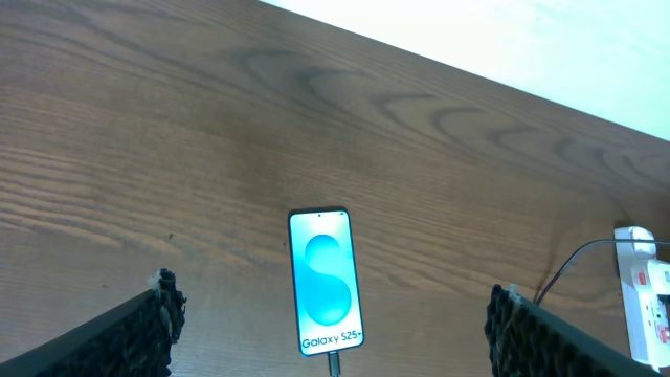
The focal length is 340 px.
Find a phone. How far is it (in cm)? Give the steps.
Pixel: (329, 314)
Opposite edges: (319, 208), (332, 350)
Span in pixels = sqrt((332 - 319)^2 + (350 - 208)^2) = 143 px
Physical span: about 16.0 cm
Distance = focal length * physical span / span in pixels = 340 * 16.0 / 143 = 38.0 cm
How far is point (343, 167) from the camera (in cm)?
44.4
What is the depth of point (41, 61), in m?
0.367
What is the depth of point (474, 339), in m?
0.438
